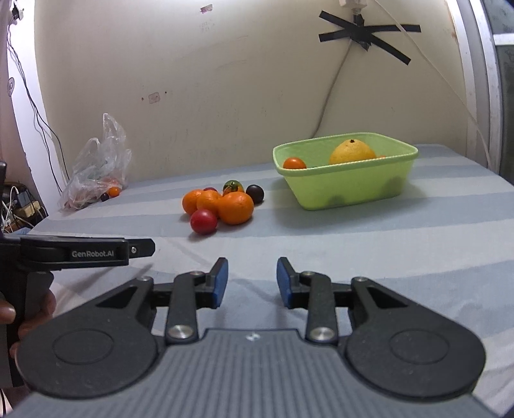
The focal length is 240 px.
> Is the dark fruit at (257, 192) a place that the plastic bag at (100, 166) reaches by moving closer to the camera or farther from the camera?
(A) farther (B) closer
(B) closer
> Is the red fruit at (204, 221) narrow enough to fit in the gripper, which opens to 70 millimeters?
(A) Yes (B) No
(A) Yes
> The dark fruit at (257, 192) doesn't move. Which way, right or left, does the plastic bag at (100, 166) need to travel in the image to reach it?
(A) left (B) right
(B) right
